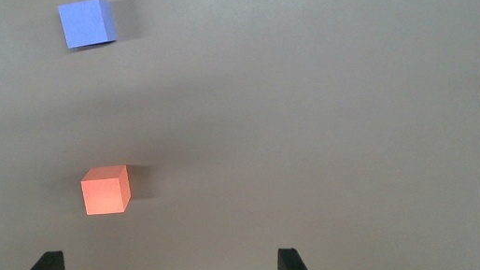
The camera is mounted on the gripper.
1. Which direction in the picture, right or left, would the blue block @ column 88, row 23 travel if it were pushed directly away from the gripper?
Left
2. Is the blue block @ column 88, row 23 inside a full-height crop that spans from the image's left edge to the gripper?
Yes
